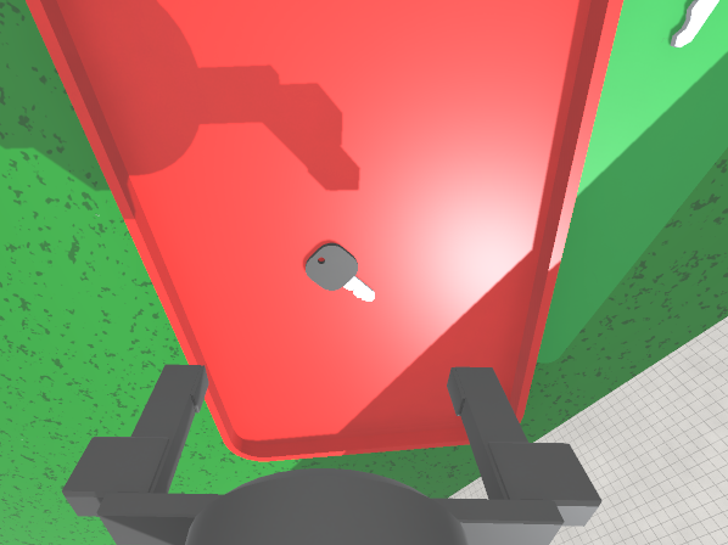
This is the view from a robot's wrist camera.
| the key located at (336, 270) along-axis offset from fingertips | 0.074 metres |
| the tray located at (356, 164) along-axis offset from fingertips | 0.077 metres |
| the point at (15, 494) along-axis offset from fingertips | 0.075 metres |
